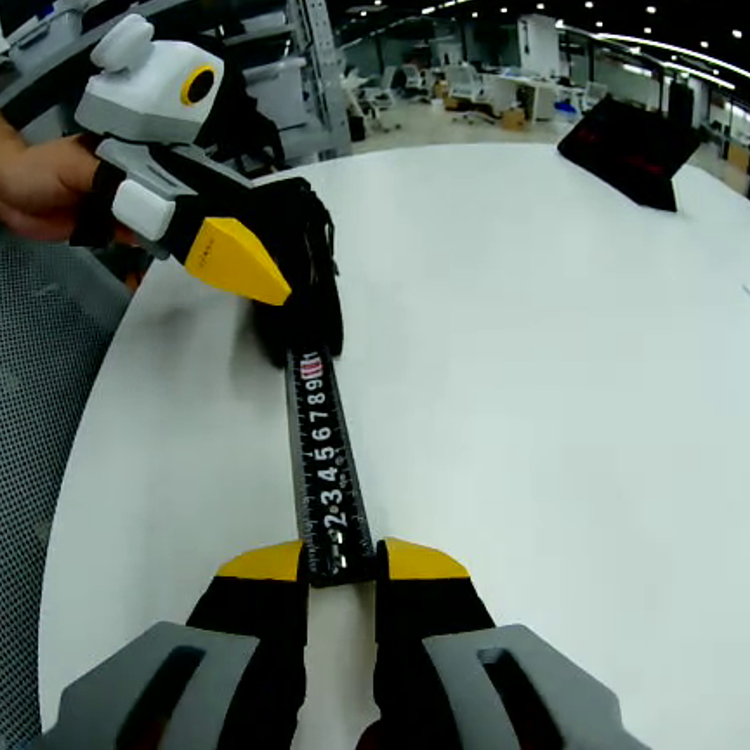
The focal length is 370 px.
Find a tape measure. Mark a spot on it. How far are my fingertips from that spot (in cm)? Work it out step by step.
Where the fingertips would meet: at (353, 526), depth ~ 12.5 cm
Tape measure: at (335, 537), depth ~ 11.1 cm
Ahead = object depth - fingertip depth = 11.1 - 12.5 = -1.4 cm
Right of the fingertips ~ -0.6 cm
Down from the fingertips ~ -0.3 cm
Distance = sqrt(ahead**2 + right**2 + down**2) = sqrt((-1.4)**2 + (-0.6)**2 + (-0.3)**2) = 1.6 cm
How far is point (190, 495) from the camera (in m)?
0.151
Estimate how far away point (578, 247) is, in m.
0.251
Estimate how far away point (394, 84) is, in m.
4.379
